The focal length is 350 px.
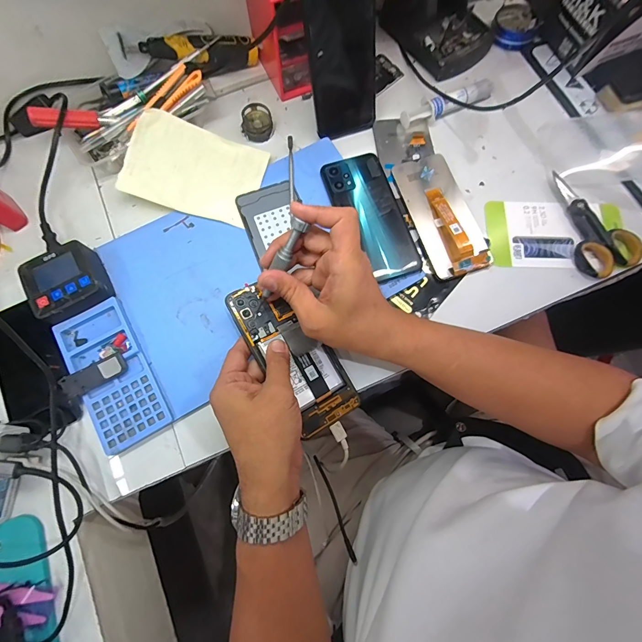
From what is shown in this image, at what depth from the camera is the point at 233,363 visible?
1.057 feet

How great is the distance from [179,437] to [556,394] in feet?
1.181

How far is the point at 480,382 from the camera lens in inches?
12.80

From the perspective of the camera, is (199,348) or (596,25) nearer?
(199,348)

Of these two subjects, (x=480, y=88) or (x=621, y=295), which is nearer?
(x=480, y=88)

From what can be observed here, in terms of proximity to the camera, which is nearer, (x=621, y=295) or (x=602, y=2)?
(x=602, y=2)

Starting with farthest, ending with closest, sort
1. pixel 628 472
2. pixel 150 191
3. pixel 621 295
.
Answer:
pixel 621 295 → pixel 150 191 → pixel 628 472

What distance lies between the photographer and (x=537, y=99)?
478mm

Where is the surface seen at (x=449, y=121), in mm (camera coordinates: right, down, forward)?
(171, -266, 462)

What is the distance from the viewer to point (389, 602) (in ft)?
0.789

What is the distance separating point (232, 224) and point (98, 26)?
0.263m

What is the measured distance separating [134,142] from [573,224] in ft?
1.720

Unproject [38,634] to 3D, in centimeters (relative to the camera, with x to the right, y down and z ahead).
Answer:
(-24.8, 27.5, 30.3)

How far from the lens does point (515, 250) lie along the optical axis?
1.347 ft

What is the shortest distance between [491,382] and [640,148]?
38.0 centimetres

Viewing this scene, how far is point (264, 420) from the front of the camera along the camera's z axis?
10.94 inches

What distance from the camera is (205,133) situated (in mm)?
419

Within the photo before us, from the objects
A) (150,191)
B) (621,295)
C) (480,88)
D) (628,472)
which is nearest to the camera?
(628,472)

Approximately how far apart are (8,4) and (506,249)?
23.64 inches

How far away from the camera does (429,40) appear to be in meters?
0.478

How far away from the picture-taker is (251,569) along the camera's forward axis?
0.892 ft

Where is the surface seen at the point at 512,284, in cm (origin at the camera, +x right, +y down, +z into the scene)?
(22.3, -4.3, 40.3)

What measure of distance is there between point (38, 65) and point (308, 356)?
1.543 feet
